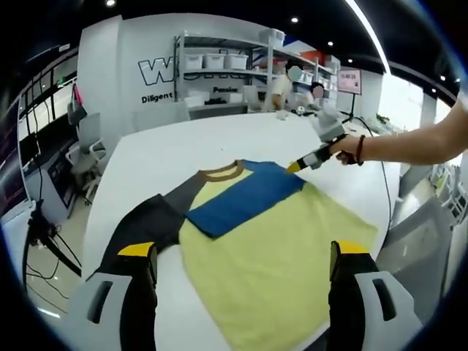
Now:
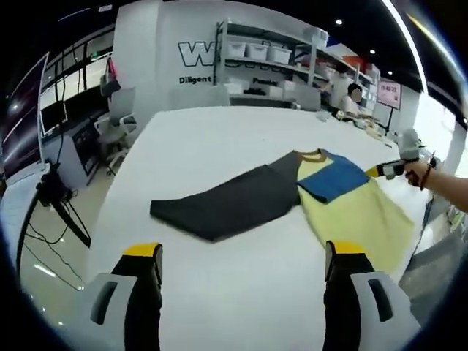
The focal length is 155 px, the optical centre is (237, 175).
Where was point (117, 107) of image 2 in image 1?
[85, 135]
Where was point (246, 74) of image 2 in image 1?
[205, 85]
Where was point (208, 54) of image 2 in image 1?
[167, 70]
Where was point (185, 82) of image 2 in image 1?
[147, 102]
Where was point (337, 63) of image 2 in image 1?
[295, 60]
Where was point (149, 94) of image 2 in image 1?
[114, 118]
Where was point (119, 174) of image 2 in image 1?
[94, 202]
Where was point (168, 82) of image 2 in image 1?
[131, 104]
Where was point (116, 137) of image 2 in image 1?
[88, 165]
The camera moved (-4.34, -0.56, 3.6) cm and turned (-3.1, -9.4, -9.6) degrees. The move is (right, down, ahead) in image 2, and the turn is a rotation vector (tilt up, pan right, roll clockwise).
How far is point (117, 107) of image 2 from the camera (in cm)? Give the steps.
Same point in image 1: (85, 135)
Lens distortion: too large to triangulate
Depth ≈ 141.0 cm
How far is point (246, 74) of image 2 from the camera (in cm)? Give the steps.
Same point in image 1: (205, 85)
Lens distortion: too large to triangulate
Depth ≈ 233.6 cm
